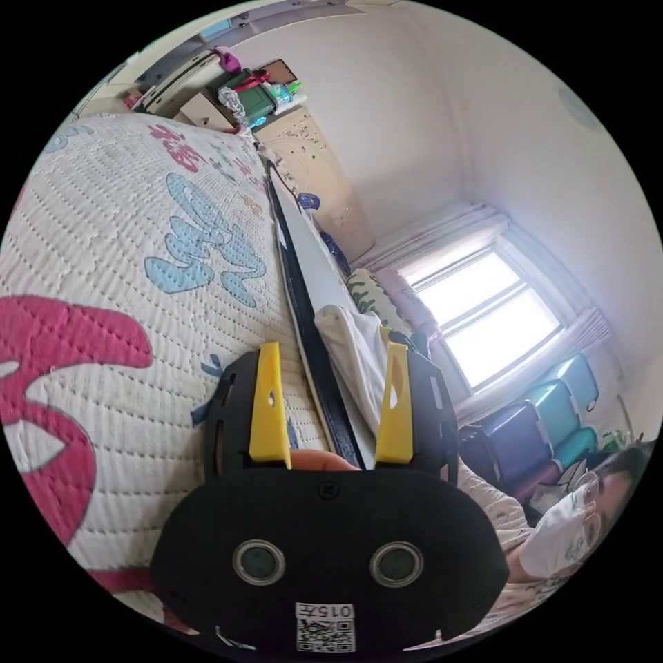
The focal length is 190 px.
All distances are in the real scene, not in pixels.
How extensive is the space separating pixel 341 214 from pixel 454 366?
2.367 m

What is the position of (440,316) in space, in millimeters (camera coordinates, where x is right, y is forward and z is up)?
(1261, 2127, 257)

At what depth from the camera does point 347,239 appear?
8.729 feet

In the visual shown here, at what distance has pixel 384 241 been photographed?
2408 mm

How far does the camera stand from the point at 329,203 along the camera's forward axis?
7.067 feet

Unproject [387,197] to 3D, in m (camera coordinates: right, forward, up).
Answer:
(0.719, 2.206, 1.935)

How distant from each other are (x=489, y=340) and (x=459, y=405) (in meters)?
0.797

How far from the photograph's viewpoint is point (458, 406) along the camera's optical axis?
1.669 metres

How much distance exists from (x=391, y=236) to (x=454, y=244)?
2.791ft

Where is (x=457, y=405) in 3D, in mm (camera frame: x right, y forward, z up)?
(1251, 1684, -695)

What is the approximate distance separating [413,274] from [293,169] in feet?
6.322

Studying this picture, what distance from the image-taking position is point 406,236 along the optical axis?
7.416ft

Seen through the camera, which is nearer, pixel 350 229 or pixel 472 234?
pixel 472 234

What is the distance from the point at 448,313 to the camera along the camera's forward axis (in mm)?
2094

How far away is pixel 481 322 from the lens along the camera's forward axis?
1.856m

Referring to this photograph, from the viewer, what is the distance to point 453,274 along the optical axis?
223.9 cm

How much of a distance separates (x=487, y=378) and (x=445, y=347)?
1.905 feet

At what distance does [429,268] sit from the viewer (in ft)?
7.339

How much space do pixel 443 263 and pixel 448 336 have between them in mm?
998
